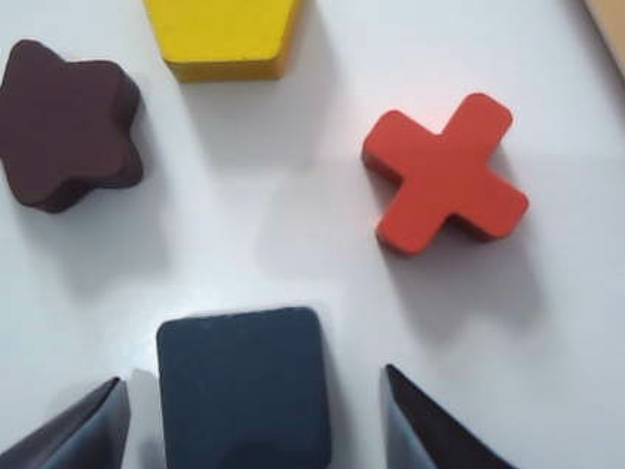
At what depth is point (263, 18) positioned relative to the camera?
13.0 cm

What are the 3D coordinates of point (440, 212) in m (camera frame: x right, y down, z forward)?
(0.024, -0.004, 0.127)

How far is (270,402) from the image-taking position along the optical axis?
0.127m

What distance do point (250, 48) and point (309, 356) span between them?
60mm

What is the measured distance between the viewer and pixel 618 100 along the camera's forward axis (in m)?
0.136

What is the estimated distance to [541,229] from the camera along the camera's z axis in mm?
137

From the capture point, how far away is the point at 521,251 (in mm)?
137

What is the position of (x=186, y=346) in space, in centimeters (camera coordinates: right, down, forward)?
(-2.4, 2.1, 12.7)

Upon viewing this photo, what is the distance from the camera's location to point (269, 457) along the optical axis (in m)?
0.126

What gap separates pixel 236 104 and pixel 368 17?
3.2cm

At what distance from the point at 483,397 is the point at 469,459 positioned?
2.12 inches

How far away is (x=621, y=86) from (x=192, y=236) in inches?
3.55

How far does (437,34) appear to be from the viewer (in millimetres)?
138

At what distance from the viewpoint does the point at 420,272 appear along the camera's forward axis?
0.452 ft

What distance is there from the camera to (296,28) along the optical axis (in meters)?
0.140

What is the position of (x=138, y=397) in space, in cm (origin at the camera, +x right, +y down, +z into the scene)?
(-3.7, 3.4, 14.0)

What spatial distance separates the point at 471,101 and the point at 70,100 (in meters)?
0.076
